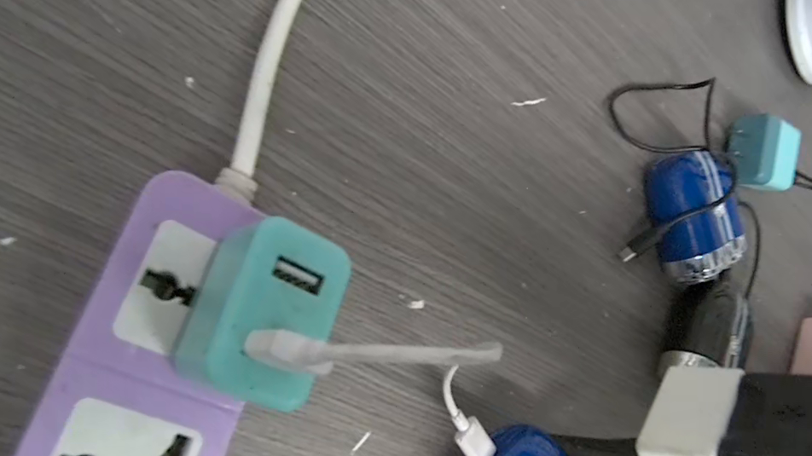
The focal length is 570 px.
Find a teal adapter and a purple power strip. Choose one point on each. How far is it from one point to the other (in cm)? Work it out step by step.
Teal adapter: at (280, 275), depth ≈ 13.3 cm
Purple power strip: at (114, 403), depth ≈ 15.0 cm
Gap in the image plane ≈ 5.7 cm
Depth gap = 15.0 - 13.3 = 1.7 cm
Straight-line distance = sqrt(gap in the image plane^2 + depth gap^2) = sqrt(5.7^2 + 1.7^2) = 5.9 cm
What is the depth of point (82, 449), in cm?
14.5
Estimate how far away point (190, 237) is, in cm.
16.4
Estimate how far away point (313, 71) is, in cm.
22.1
